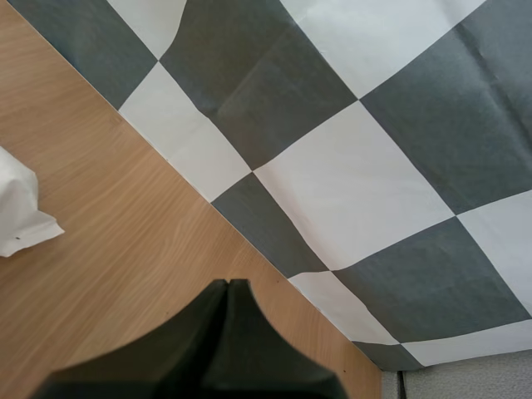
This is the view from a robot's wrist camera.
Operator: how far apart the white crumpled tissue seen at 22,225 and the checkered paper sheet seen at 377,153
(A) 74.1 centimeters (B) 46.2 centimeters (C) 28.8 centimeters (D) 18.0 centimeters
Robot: (C) 28.8 centimeters
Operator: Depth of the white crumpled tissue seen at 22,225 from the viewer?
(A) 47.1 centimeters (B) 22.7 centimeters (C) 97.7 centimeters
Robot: (B) 22.7 centimeters
